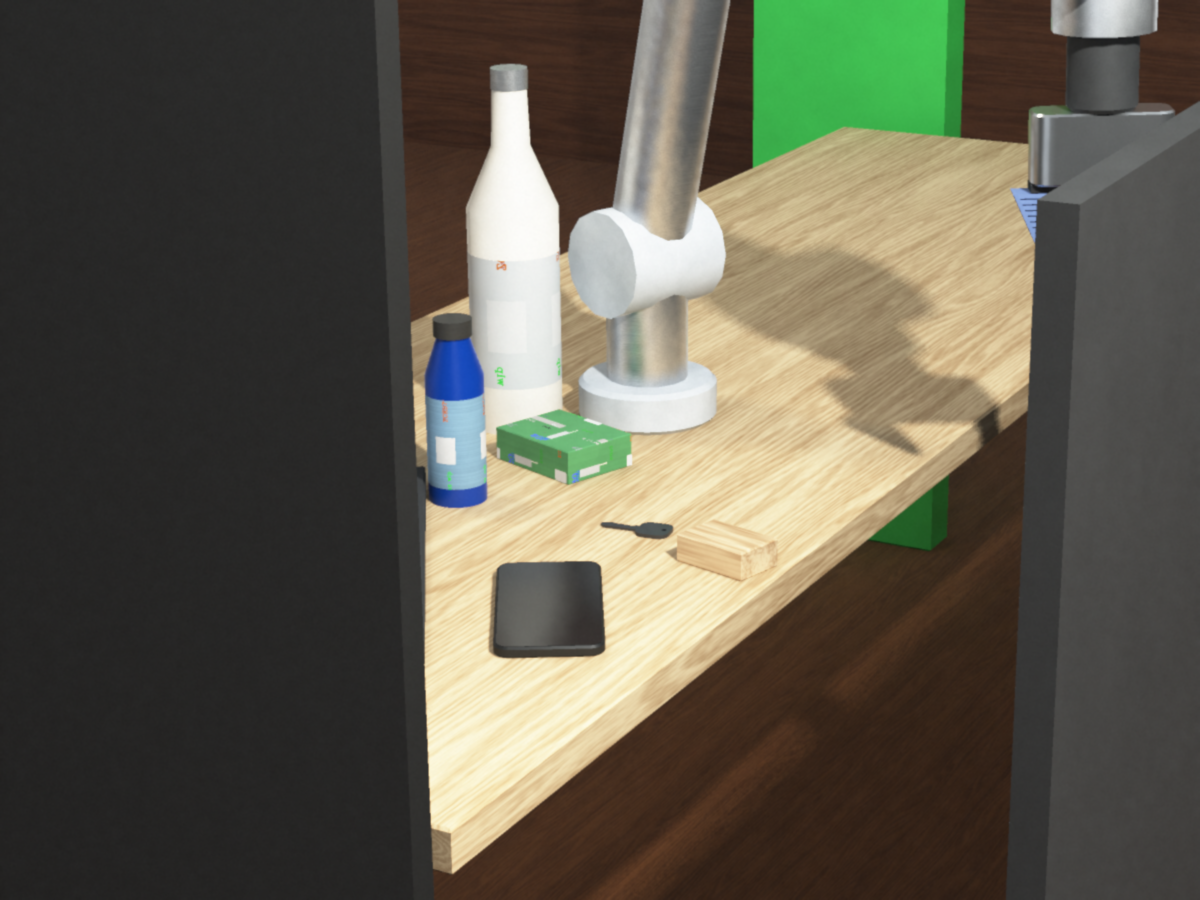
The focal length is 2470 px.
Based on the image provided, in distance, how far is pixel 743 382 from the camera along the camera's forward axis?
2184 mm

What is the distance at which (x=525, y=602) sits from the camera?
1.690m

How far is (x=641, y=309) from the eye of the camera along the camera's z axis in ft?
6.668

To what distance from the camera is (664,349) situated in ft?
6.726

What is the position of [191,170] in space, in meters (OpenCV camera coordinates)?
(-0.212, -0.145, 1.278)

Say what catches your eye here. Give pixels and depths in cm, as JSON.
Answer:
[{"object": "bottle", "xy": [455, 416], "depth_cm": 186.7}, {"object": "box", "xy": [564, 446], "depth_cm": 194.1}]

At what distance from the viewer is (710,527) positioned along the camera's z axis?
1782 mm

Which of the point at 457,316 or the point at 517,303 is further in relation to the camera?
the point at 517,303

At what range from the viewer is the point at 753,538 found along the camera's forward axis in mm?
1760

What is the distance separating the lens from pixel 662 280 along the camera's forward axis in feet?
6.614

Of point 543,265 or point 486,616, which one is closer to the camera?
point 486,616

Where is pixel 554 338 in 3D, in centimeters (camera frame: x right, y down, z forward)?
(-3.8, -9.2, 204.5)

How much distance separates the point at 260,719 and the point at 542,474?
24.42 inches

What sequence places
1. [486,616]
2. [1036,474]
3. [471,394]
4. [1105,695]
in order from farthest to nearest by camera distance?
[471,394] > [486,616] > [1105,695] > [1036,474]

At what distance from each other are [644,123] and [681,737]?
3.594 ft

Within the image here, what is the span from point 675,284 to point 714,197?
33.39 inches

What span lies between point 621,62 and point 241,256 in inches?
178.11

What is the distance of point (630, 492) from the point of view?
75.55 inches
